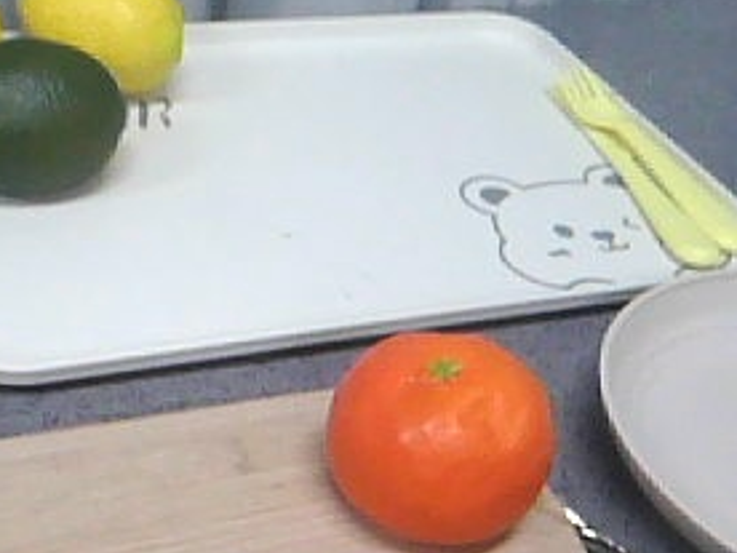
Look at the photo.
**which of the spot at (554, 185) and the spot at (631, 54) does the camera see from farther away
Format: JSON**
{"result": "spot at (631, 54)"}

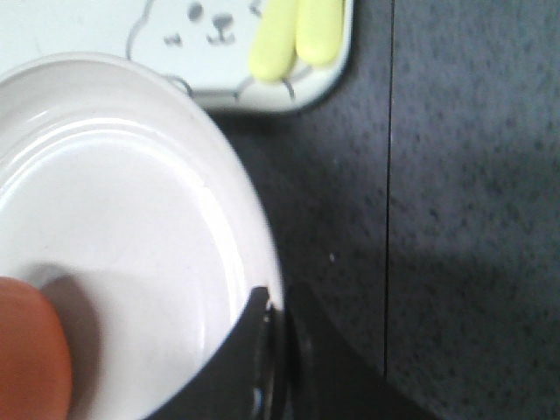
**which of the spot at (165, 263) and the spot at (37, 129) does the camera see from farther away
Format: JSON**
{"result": "spot at (37, 129)"}

